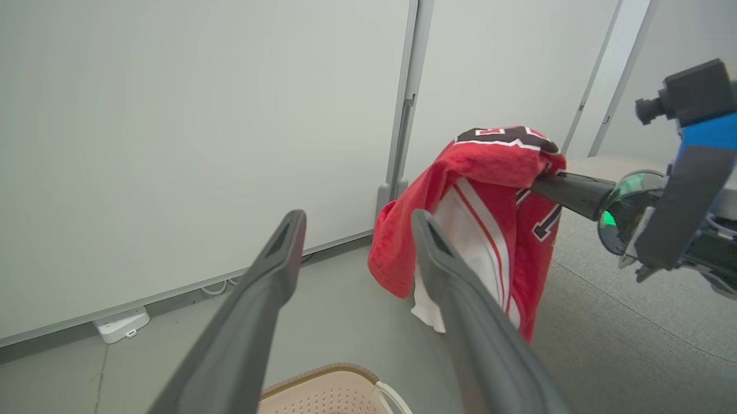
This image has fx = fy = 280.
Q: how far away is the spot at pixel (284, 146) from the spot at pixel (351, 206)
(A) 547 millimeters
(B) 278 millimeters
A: B
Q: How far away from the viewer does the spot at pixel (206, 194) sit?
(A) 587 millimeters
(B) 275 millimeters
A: A
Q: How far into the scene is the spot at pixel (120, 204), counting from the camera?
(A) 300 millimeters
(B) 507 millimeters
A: B
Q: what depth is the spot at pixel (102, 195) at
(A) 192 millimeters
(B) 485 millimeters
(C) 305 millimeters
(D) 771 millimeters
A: B
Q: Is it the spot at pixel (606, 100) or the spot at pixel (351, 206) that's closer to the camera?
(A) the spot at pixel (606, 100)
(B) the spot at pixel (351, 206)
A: B
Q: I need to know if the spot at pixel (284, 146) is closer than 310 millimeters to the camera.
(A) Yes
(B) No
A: B
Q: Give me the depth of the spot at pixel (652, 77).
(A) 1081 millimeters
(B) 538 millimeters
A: A
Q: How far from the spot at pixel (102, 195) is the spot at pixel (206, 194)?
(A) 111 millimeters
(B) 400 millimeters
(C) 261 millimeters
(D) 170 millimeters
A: D
